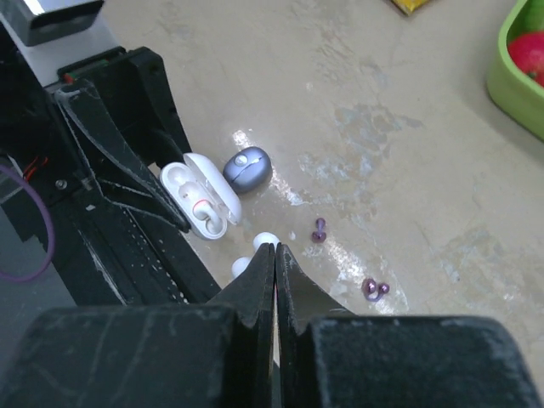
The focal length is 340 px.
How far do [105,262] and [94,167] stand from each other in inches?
8.27

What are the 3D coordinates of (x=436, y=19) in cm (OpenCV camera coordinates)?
(23.1, -27.7, 48.4)

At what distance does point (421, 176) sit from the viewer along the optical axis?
1.397 feet

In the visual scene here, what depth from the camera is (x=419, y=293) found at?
1.281 ft

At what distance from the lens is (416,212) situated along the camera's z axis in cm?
41.5

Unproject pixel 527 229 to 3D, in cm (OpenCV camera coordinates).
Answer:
(30.2, 2.4, 40.1)

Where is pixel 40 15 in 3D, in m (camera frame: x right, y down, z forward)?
(-0.123, -0.099, 0.170)

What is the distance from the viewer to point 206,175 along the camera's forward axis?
24.1 centimetres

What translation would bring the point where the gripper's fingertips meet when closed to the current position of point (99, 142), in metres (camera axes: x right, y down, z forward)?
(-0.117, -0.062, 0.070)

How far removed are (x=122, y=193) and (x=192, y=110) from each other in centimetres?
23.6

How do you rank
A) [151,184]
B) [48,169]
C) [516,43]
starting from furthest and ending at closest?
[48,169], [516,43], [151,184]

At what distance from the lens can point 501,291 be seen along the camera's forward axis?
386 mm

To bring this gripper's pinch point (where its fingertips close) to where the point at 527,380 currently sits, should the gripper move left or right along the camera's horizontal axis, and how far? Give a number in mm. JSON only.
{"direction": "right", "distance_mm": 24}

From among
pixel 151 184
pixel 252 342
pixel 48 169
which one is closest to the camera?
pixel 252 342

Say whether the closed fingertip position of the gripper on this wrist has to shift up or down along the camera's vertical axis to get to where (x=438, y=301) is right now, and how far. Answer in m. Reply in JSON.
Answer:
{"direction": "down", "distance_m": 0.089}

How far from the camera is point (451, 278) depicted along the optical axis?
392 millimetres

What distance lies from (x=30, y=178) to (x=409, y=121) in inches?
20.17

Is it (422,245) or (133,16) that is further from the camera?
(133,16)

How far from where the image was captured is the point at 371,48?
0.48 metres

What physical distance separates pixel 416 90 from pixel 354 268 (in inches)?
10.21

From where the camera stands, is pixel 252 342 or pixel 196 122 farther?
pixel 196 122

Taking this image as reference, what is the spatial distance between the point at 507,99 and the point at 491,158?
74 mm

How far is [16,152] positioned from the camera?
0.42 meters

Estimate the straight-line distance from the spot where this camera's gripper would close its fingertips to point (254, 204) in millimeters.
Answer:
282

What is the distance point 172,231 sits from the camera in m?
0.43

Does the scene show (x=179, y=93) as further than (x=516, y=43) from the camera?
Yes

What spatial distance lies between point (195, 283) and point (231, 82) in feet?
0.92
